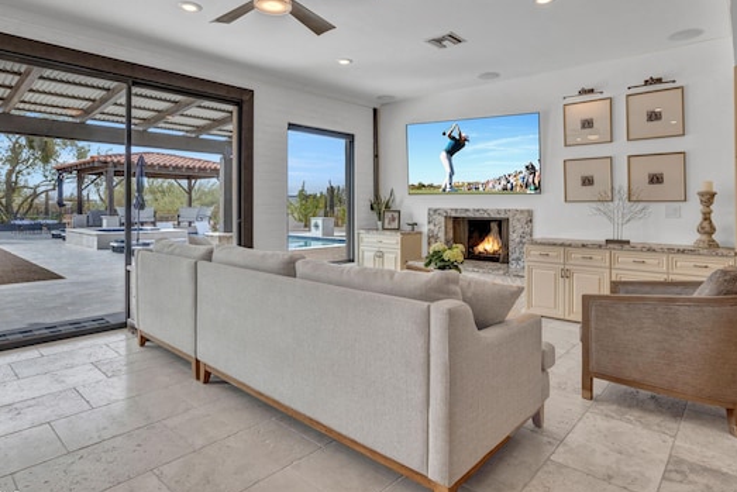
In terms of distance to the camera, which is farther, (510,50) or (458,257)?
(510,50)

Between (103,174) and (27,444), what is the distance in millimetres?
2736

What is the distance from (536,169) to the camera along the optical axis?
518 centimetres

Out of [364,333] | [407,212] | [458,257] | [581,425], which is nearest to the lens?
[364,333]

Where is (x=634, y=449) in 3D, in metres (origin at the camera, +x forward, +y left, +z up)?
(2.14, -1.30, -0.99)

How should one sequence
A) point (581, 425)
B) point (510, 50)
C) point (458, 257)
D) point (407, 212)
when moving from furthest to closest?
point (407, 212) > point (510, 50) > point (458, 257) > point (581, 425)

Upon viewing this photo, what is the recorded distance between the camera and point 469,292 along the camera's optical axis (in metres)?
1.98

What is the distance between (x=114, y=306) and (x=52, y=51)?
8.32 feet

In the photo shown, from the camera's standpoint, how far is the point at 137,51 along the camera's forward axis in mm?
4116

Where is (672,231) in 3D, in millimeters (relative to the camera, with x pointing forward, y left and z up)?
(4335, -3095, 149)

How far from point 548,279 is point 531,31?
2468 mm

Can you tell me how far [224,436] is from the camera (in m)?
2.27

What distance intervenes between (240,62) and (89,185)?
2004 millimetres

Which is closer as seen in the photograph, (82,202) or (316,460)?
(316,460)

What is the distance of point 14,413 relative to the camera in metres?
2.51

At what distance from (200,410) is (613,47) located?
477cm

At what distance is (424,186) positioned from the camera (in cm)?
622

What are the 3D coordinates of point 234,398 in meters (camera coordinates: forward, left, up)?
(2.72, 0.83, -0.94)

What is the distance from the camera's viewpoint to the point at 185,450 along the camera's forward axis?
2.13 meters

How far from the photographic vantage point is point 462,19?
11.7ft

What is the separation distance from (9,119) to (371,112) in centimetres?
444

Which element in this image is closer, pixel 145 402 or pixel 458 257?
pixel 145 402

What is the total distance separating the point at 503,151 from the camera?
5.41 metres
